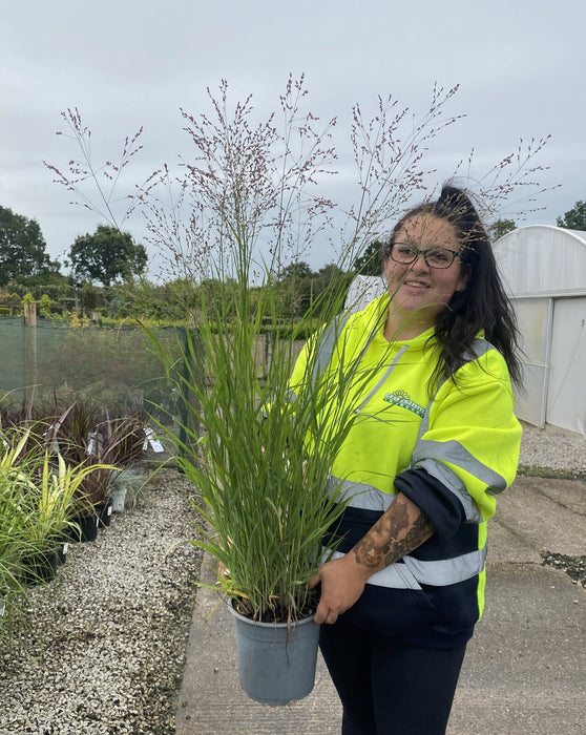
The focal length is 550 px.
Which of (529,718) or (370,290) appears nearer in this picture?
(370,290)

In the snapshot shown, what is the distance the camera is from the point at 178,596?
292 cm

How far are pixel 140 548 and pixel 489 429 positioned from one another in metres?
2.92

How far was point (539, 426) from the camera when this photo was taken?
8.46 meters

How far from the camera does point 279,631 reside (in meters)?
1.10

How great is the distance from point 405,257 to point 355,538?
611mm

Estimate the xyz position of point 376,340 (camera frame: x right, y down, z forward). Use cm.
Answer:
(20, -6, 131)

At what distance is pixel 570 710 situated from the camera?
6.97 ft

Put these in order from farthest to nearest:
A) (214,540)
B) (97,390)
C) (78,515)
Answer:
(97,390) > (78,515) > (214,540)

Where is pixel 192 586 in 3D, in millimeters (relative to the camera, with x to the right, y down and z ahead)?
(-567, 1239, 3084)

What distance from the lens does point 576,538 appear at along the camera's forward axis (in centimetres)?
389

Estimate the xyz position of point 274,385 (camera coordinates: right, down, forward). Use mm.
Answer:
(-36, 36, 1064)

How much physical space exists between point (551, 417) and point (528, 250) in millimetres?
2661

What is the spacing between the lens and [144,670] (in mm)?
2248

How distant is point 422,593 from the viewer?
1127mm

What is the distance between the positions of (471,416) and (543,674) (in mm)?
1909

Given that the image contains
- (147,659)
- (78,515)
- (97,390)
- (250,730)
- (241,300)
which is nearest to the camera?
(241,300)

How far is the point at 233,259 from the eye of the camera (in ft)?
3.35

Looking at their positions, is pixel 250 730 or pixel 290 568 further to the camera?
pixel 250 730

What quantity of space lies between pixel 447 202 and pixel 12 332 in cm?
432

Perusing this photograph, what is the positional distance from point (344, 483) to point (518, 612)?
2.24 m

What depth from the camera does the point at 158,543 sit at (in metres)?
3.54
